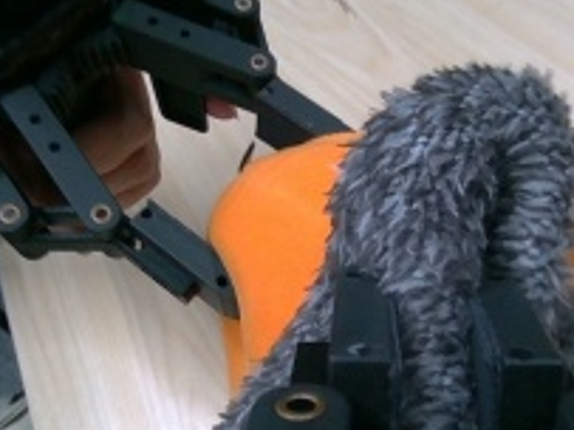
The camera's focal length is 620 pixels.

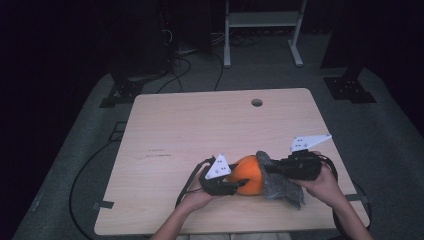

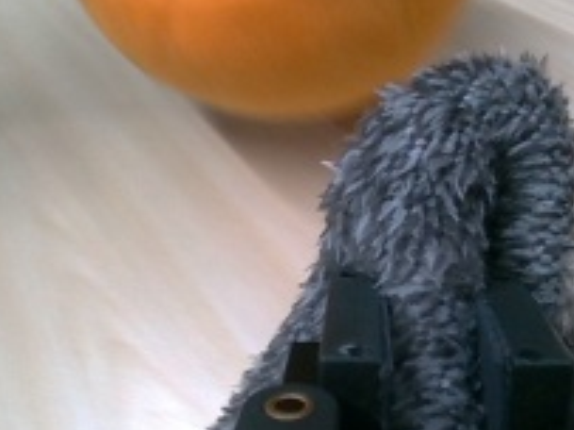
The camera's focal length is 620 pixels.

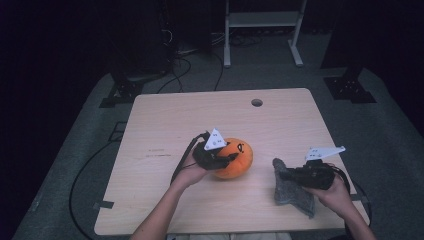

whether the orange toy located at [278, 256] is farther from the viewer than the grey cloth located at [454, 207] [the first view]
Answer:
Yes
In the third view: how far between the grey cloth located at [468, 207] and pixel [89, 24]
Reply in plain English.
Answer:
The actual distance between the grey cloth located at [468, 207] and pixel [89, 24] is close to 33.7cm.
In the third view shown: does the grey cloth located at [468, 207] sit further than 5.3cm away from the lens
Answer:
Yes
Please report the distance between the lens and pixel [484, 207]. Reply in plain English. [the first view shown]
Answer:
The camera depth at pixel [484, 207] is 9.6cm.
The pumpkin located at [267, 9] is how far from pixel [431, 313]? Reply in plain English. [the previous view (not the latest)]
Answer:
The distance from pixel [431, 313] to the pumpkin located at [267, 9] is 12.7cm.
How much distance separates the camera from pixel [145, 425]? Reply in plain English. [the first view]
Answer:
Pixel [145, 425] appears at a camera distance of 25.7cm.
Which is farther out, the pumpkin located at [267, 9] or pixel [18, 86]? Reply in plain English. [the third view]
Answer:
When the pumpkin located at [267, 9] and pixel [18, 86] are compared by camera distance, the farther is pixel [18, 86].
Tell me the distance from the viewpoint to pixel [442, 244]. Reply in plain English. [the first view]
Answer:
Pixel [442, 244] appears at a camera distance of 9.0cm.
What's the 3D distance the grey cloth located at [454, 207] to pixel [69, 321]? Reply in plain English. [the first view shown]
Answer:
The distance of the grey cloth located at [454, 207] from pixel [69, 321] is about 25.6cm.
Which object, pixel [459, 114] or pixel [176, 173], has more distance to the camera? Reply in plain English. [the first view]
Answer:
Depth comparison of pixel [459, 114] and pixel [176, 173]: the farther is pixel [176, 173].
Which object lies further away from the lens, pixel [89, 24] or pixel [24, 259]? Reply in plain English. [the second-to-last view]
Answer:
Seen from the camera, of pixel [89, 24] and pixel [24, 259] the further one is pixel [89, 24].
